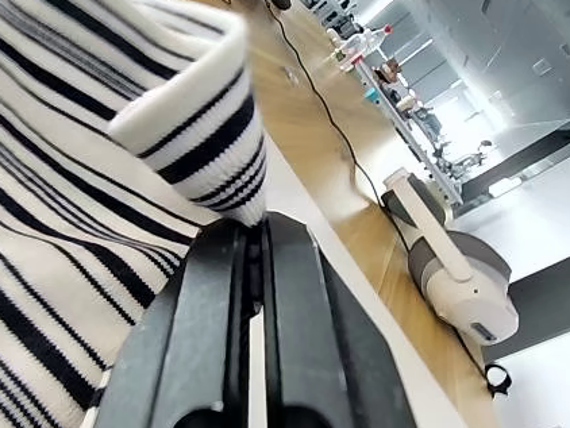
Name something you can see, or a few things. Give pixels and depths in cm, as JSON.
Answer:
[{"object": "cloth", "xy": [191, 132], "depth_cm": 6.6}]

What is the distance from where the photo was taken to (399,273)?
0.550 meters

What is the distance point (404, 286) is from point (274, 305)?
50.1 cm

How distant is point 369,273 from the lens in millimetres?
460

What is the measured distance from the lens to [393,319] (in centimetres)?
43.8

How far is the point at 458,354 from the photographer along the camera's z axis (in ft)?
1.827

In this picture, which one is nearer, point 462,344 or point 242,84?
point 242,84

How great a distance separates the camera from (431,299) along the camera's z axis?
54.9 centimetres

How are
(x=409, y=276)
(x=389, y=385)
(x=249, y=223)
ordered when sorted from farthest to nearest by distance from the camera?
(x=409, y=276) → (x=249, y=223) → (x=389, y=385)

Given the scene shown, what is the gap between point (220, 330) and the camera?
6.2 centimetres

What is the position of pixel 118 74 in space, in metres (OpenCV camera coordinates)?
(-0.032, -0.027, 0.076)

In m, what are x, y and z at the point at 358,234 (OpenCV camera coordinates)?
(0.089, 0.024, 0.506)

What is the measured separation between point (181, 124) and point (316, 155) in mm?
491

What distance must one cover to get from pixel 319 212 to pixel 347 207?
0.349 ft

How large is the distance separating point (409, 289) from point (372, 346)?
514 mm

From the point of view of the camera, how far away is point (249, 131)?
7.2 cm

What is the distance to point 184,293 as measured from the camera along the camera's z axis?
6.7 centimetres
